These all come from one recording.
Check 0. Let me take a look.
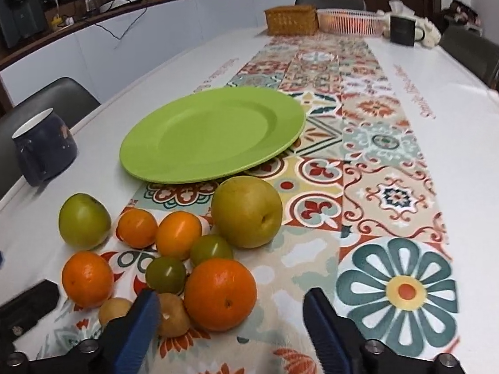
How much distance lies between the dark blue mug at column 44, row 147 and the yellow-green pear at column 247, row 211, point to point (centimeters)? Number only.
31.2
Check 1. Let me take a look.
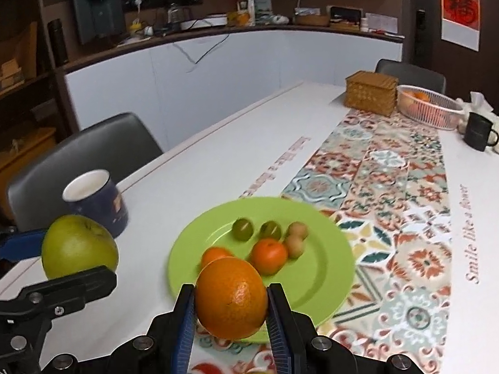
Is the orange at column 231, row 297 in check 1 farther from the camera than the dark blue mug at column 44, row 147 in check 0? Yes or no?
No
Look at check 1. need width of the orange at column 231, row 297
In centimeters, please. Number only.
2.7
